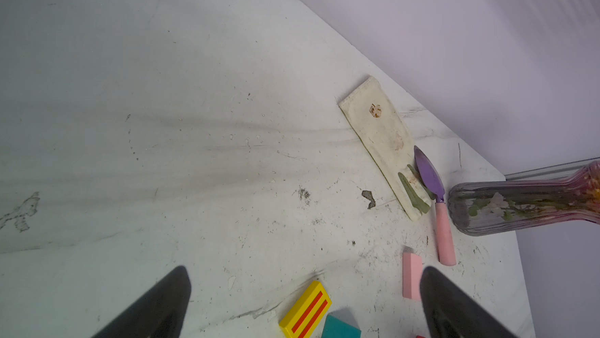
Question: Where would you grab the pink block @ <412, 261>, its right or left side, to pull it in toward the middle of the image?
Answer: left

Question: If the gripper were directly over the striped block @ <303, 318> but should be over the pink block @ <412, 261>, which way should it shift to correct the error, left or right?
Answer: right

Question: If someone meant to list the striped block @ <303, 318> and the thick pink handle @ <443, 231> from right to left but mistakenly went left to right, which would they name first, the thick pink handle @ <443, 231> or the striped block @ <303, 318>?
Answer: the striped block

Question: In a 180-degree rotated copy of this photo, is the gripper to the left of the green block @ <341, 336>?
Answer: no

Question: From the middle of the image, which direction, left or right, should a sideways sweep go so that it meets the thick pink handle @ <443, 231> on its way to the border?
Answer: right

Question: If the two objects were slid sideways until they lined up along the camera's line of sight, which would block the other from view, the pink block @ <412, 261> or the striped block @ <303, 318>?
Answer: the striped block

